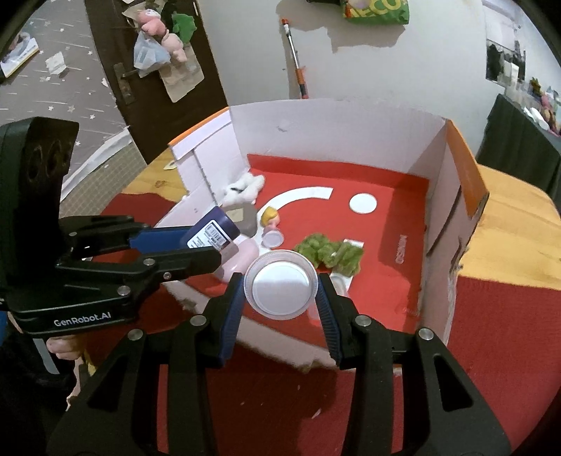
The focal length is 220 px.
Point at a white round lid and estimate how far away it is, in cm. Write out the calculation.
Position in the image: (281, 281)
Opposite edges: (281, 249), (281, 319)
Span in pixels = 319 - 249 = 70 px
Physical span ≈ 4.1 cm
Depth = focal length * physical span / span in pixels = 220 * 4.1 / 70 = 12.9 cm
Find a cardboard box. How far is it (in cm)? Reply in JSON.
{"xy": [412, 157], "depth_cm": 20.3}
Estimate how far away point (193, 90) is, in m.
1.153
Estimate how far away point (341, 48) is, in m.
0.848
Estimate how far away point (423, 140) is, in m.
0.181
